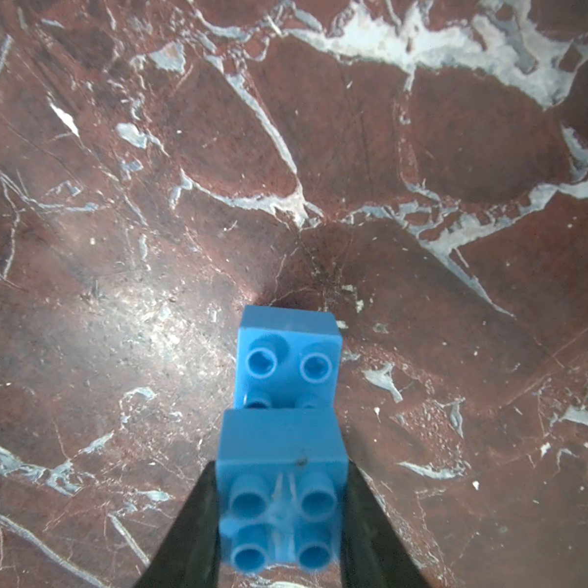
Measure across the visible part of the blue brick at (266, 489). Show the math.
Real size ≈ 3.1 cm
Opposite edges: (218, 491), (344, 488)
Size in the image = sqrt((344 - 218)^2 + (491 - 488)^2) = 126 px
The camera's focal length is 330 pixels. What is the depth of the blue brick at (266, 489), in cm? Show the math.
Depth = focal length * real size / size in the image = 330 * 3.1 / 126 = 8.1 cm
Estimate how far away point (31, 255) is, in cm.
15.2
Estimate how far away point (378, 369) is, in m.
0.166
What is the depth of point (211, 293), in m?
0.156
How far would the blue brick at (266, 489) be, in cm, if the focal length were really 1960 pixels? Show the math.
Depth = focal length * real size / size in the image = 1960 * 3.1 / 126 = 48.2 cm
